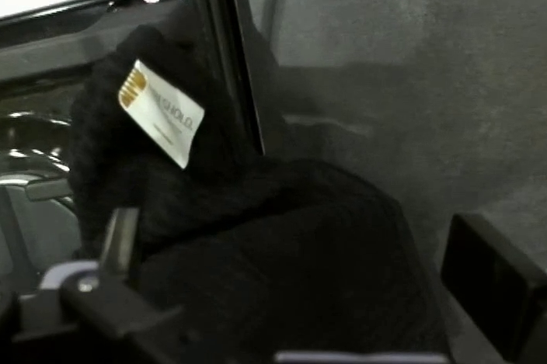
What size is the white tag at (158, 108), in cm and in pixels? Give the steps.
True span: about 3.7 cm
Opposite edges: (125, 80), (193, 138)
Apparent span = sqrt((193 - 125)^2 + (138 - 80)^2) = 89 px
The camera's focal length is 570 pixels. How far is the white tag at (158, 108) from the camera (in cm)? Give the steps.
Distance from the camera = focal length * true span / apparent span = 570 * 3.7 / 89 = 23.7 cm
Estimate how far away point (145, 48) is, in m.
0.228
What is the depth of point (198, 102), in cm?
24.1
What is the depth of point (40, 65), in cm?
24.3
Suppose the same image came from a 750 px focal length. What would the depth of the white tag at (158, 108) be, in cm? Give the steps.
Distance from the camera = focal length * true span / apparent span = 750 * 3.7 / 89 = 31.2 cm
